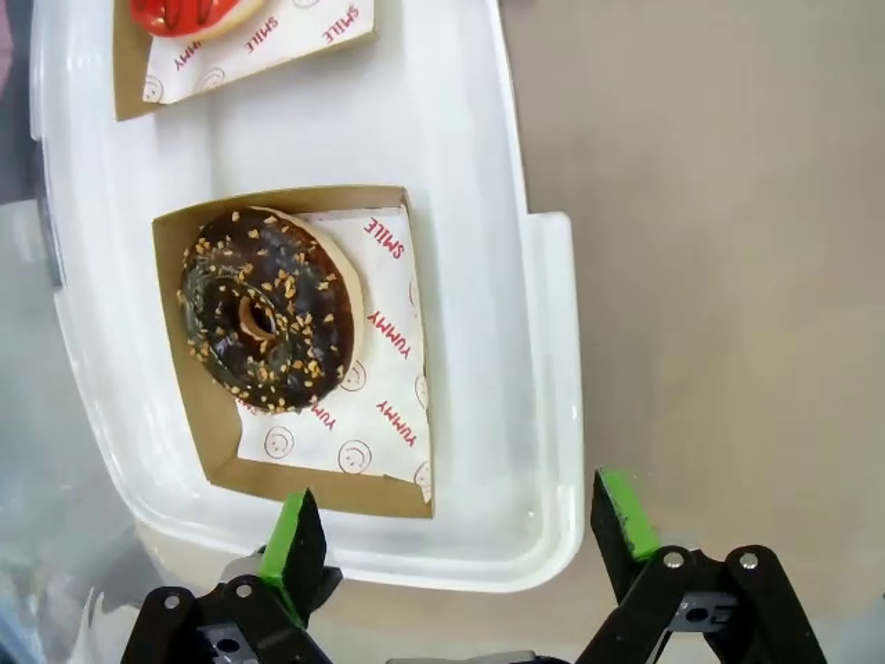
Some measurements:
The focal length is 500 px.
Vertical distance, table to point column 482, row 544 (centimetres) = 1.7
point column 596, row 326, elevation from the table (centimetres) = 0.0
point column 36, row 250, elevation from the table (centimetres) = 2.6
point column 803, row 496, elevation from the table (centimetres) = 0.0
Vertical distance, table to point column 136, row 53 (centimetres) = 2.2
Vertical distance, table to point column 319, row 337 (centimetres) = 4.0
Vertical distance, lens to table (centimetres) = 21.0
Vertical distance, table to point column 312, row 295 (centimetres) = 4.0
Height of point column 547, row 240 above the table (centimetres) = 2.4
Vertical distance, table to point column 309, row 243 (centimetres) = 3.4
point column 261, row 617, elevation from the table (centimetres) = 15.8
